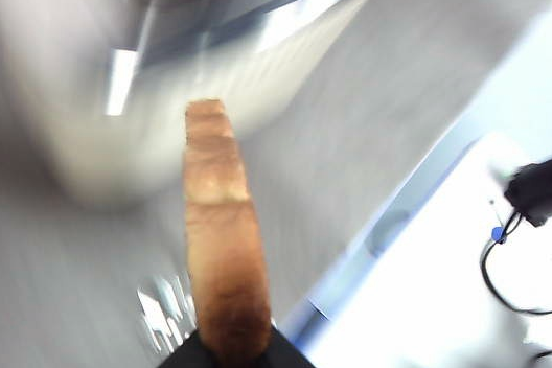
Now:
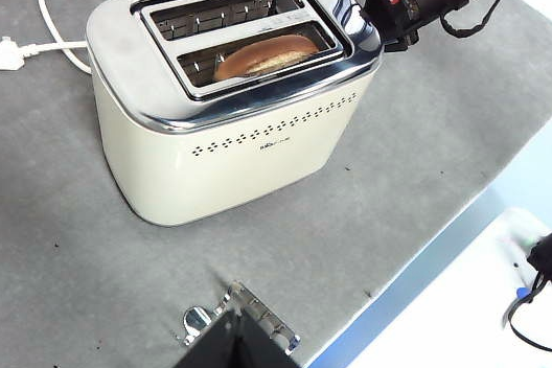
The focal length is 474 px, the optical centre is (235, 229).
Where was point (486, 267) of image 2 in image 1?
[462, 203]
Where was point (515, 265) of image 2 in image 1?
[491, 201]
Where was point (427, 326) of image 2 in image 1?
[401, 275]
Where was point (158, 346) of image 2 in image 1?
[110, 331]
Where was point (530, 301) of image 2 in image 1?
[503, 242]
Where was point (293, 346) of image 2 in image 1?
hidden
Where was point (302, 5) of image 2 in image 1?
out of view
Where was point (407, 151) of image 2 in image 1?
[382, 70]
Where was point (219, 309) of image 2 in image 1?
[180, 281]
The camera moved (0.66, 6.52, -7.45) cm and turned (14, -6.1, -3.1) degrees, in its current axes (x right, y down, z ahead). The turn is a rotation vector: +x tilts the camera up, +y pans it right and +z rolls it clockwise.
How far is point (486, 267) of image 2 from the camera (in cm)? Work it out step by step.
Match in image 1: (462, 203)
Lens distortion: small
Without the rotation = (462, 203) rotated by (-14, 6.1, 3.1) degrees = (531, 337)
Disparity in y = 337 - 267 = 70 px
Pixels from centre = 337 - 229 = 108 px
Depth = (focal length × move down - pixels from centre × move ahead) / disparity = (474 × 6.52 - 108 × (-7.45)) / 70 = (3090.48 - (-804.6)) / 70 = 3895.08 / 70 = 55.6 cm
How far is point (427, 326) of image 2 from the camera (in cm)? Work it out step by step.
Match in image 1: (401, 275)
Lens distortion: small
Without the rotation = (401, 275) rotated by (-14, 6.1, 3.1) degrees = (466, 414)
Disparity in y = 414 - 326 = 88 px
Pixels from centre = 414 - 229 = 185 px
Depth = (focal length × move down - pixels from centre × move ahead) / disparity = (474 × 6.52 - 185 × (-7.45)) / 88 = (3090.48 - (-1378.25)) / 88 = 4468.73 / 88 = 50.8 cm
